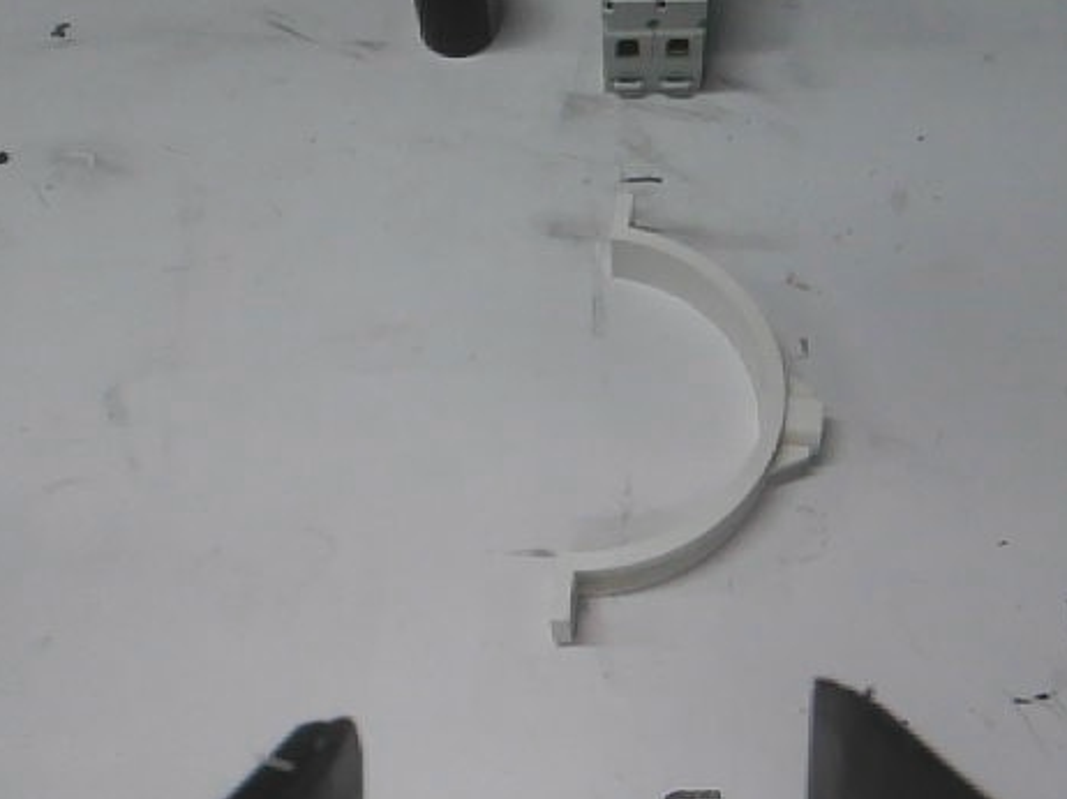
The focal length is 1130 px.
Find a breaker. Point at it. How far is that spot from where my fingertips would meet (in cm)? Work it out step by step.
Where the fingertips would meet: pixel (599, 797), depth: about 11.7 cm
Breaker: pixel (657, 3), depth: about 38.7 cm
Forward = object depth - fingertip depth = 38.7 - 11.7 = 27.0 cm
Right of the fingertips: about 2.6 cm
Down from the fingertips: about -19.5 cm
Total distance = sqrt(forward^2 + right^2 + down^2) = sqrt(27.0^2 + 2.6^2 + (-19.5)^2) = 33.4 cm
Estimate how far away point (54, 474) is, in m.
0.361
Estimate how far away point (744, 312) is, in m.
0.356
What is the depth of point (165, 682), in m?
0.330
